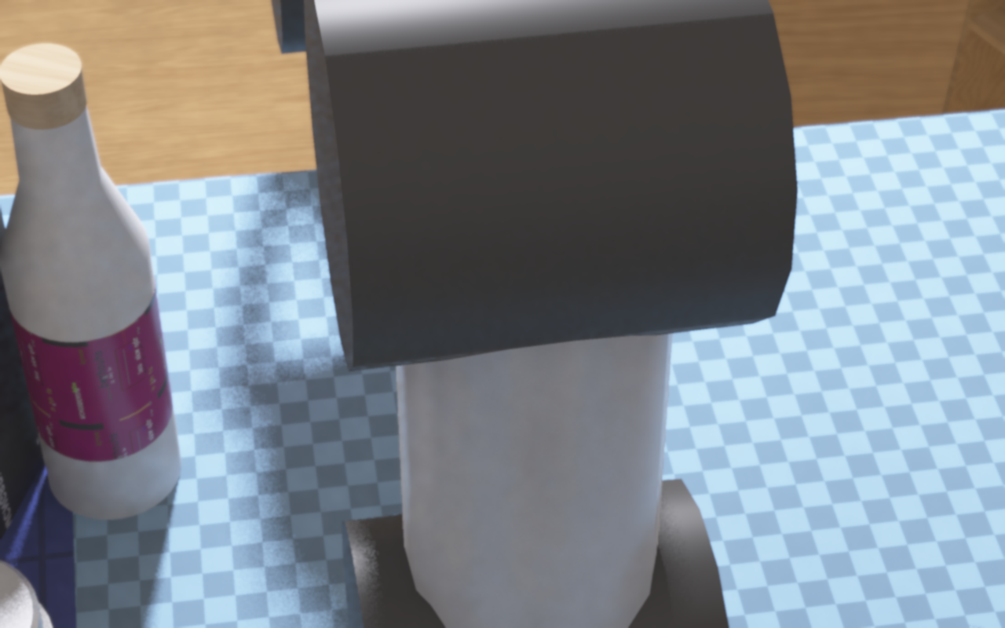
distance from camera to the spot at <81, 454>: 84.0 cm.
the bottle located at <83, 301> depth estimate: 77.4 cm.
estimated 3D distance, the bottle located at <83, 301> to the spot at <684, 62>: 35.5 cm.
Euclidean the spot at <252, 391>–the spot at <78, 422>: 11.9 cm.
